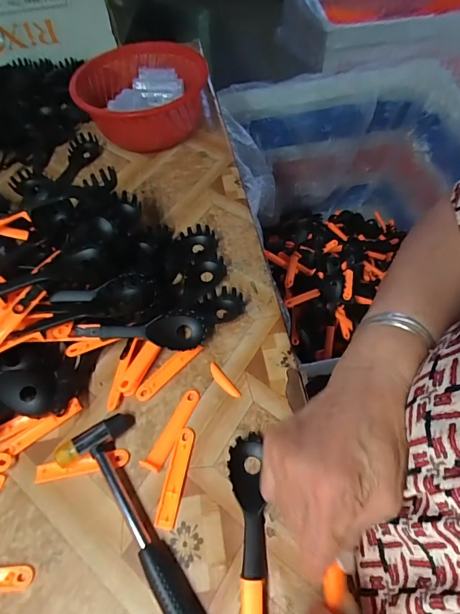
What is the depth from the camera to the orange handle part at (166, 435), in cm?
33.8
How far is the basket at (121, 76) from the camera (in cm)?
56.0
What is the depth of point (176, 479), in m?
0.316
